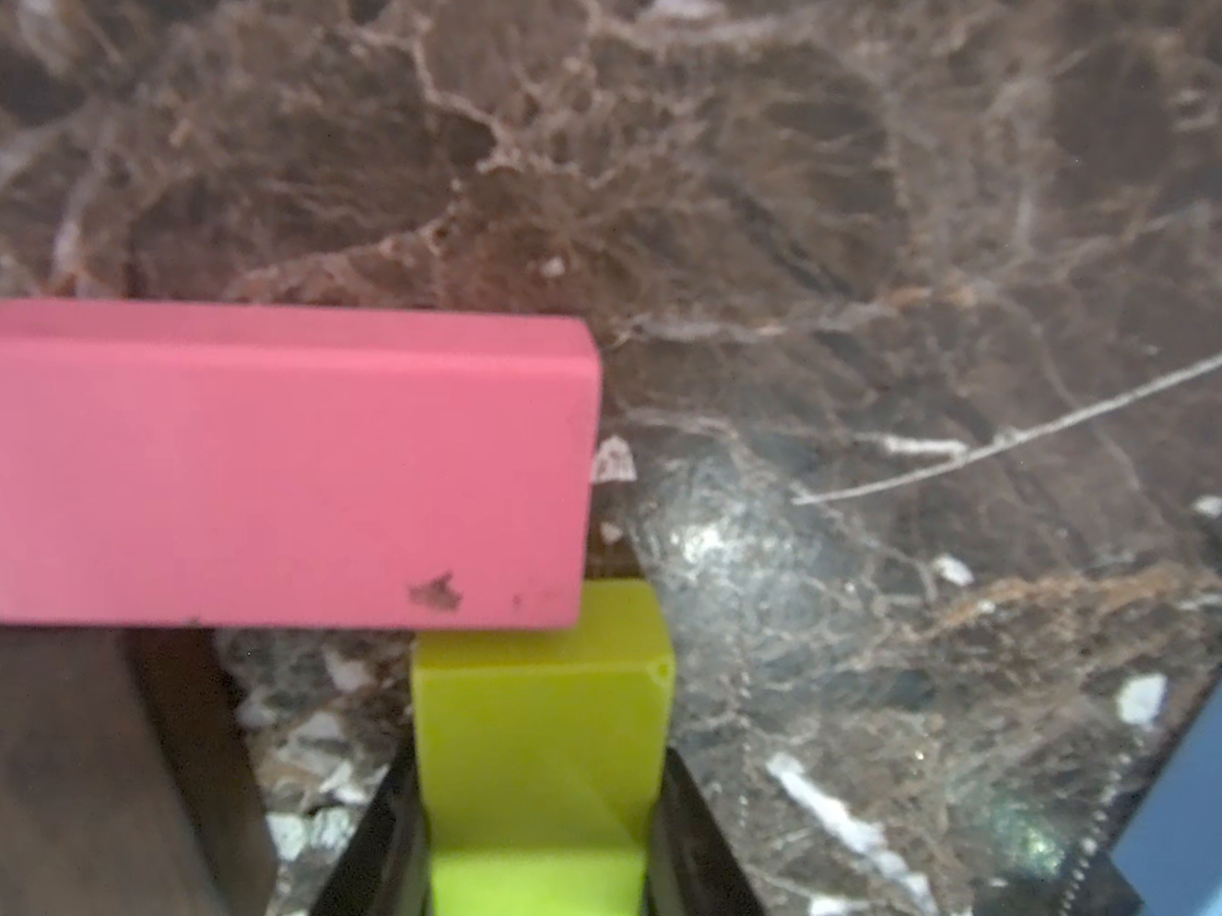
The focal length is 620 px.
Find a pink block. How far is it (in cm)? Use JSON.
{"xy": [192, 464], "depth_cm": 5.2}
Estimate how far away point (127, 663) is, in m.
0.062
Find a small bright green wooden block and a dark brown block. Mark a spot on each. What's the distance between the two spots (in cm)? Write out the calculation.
Small bright green wooden block: pixel (542, 710), depth ≈ 6.7 cm
Dark brown block: pixel (69, 733), depth ≈ 6.3 cm
Difference in the image plane ≈ 4.8 cm
Depth difference = 6.7 − 6.3 = 0.4 cm
Distance = √(difference in the image plane² + depth difference²) = √(4.8² + 0.4²) = 4.8 cm
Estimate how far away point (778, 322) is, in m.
0.062
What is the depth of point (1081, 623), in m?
0.080
